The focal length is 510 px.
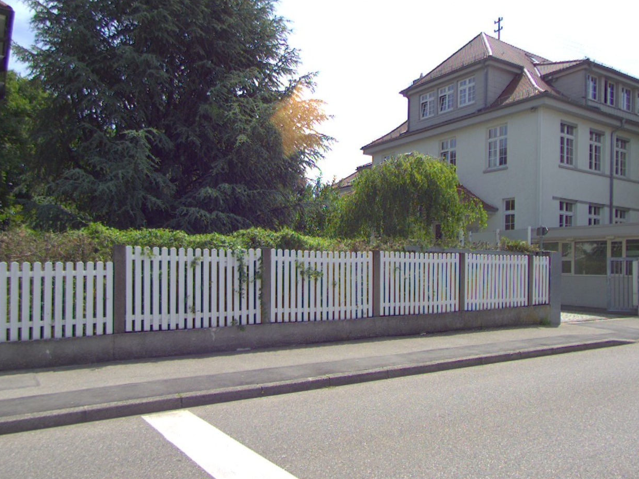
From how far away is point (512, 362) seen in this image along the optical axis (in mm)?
8191

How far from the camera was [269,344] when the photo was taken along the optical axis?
27.6 feet

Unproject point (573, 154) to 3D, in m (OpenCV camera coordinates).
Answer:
(11.67, -3.79, 25.03)

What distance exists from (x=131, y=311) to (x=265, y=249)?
2.42m

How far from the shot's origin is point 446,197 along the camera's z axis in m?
12.9

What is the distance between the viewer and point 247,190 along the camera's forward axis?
1256 cm

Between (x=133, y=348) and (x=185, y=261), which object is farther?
(x=185, y=261)

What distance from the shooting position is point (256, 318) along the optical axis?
8480 mm

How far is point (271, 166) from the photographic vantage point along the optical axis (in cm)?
1273

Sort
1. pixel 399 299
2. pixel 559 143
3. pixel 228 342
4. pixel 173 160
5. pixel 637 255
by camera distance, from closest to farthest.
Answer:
1. pixel 228 342
2. pixel 399 299
3. pixel 173 160
4. pixel 637 255
5. pixel 559 143

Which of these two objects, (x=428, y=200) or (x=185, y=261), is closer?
(x=185, y=261)

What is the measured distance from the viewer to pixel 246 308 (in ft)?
27.6

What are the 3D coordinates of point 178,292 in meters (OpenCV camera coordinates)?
(-2.19, 0.79, 7.74)

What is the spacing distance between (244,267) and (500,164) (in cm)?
1922

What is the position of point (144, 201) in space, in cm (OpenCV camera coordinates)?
(-436, -91, 1243)

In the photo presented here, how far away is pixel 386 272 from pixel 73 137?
10.2 m

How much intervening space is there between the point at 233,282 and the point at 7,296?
130 inches

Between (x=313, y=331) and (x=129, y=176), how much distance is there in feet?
19.8

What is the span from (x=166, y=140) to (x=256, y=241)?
530cm

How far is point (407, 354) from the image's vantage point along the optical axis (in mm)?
8055

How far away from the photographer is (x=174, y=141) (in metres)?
14.1

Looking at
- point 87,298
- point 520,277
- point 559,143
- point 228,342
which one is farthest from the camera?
point 559,143

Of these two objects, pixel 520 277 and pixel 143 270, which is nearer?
pixel 143 270
